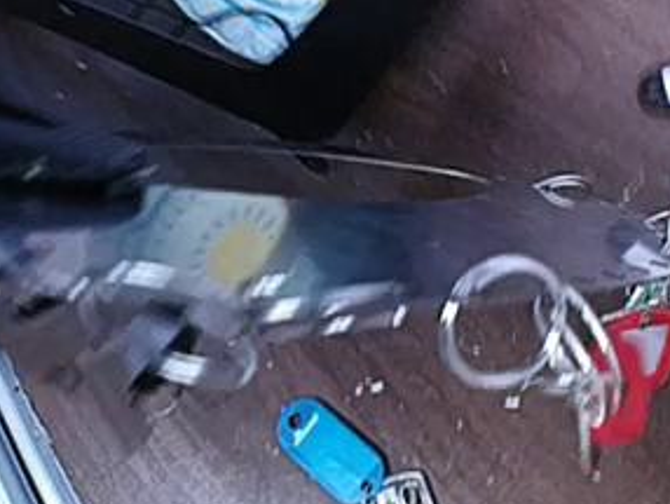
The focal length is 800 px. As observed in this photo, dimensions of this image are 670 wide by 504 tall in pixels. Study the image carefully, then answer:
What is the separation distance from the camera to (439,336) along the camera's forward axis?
289 mm

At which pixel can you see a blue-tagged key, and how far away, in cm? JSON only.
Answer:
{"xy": [331, 448], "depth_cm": 28.3}

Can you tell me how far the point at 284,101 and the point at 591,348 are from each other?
0.452ft

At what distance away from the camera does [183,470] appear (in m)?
0.302

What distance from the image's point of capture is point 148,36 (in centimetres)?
30.8

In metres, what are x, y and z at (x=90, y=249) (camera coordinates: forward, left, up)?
(0.109, 0.034, 0.000)

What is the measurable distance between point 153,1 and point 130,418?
23.6 cm

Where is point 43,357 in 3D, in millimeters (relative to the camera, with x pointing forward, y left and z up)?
(353, 135, -51)

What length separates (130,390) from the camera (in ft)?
1.076

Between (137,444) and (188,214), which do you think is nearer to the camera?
(188,214)

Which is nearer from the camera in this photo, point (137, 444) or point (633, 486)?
point (633, 486)

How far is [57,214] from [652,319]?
20.8cm

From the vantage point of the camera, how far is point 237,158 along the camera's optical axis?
1.184 feet

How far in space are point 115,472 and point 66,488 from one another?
2.6cm

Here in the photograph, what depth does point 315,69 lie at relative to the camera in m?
0.281

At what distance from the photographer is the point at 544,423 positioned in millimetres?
261

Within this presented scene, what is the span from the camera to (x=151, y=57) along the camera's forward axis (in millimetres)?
333

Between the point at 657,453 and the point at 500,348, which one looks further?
the point at 500,348
